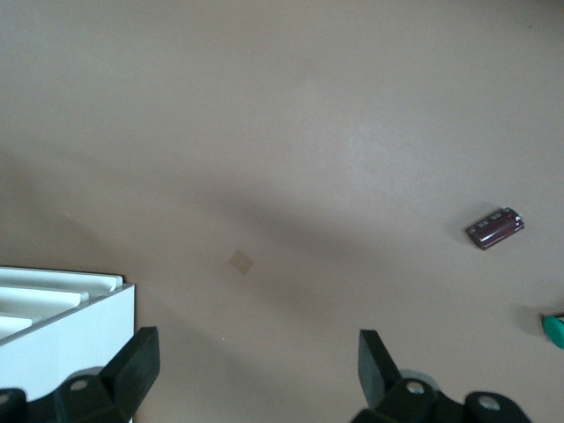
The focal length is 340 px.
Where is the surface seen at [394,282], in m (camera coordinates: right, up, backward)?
(0.141, -0.089, -0.437)

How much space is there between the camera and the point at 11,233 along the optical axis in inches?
20.54

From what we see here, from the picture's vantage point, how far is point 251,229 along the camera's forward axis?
1.512 ft

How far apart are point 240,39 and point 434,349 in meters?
0.47

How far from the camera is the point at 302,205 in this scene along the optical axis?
17.60 inches

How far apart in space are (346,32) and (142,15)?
10.90 inches

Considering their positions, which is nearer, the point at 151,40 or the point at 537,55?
the point at 537,55

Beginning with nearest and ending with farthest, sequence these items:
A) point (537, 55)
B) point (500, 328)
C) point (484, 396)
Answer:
point (484, 396) → point (537, 55) → point (500, 328)

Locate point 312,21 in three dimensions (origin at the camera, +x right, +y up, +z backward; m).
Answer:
(0.035, 0.240, -0.425)

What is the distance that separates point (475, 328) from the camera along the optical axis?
16.77 inches

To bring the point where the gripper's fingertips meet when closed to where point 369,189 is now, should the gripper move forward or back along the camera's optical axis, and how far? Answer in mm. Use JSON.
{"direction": "forward", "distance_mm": 268}

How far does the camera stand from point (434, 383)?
440 millimetres

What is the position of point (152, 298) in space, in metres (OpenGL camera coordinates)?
(-0.192, -0.124, -0.494)

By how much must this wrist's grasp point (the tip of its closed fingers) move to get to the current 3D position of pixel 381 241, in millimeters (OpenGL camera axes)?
(134, 23, -271)

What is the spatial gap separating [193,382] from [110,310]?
0.16 meters

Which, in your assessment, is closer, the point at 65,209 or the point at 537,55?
the point at 537,55

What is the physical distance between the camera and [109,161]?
0.48 m

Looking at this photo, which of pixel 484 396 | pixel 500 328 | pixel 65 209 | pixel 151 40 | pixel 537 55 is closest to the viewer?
pixel 484 396

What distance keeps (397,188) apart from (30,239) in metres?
0.54

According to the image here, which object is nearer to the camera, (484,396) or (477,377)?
(484,396)

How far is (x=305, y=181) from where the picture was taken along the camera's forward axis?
444 mm

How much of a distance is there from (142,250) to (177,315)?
107mm

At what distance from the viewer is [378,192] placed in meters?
0.43

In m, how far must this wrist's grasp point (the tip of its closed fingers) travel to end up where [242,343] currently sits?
0.34

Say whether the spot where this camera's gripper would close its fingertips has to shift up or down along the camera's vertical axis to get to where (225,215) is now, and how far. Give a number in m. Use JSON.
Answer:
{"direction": "up", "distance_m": 0.056}

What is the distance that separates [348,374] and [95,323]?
0.33m

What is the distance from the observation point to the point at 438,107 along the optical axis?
41.0 cm
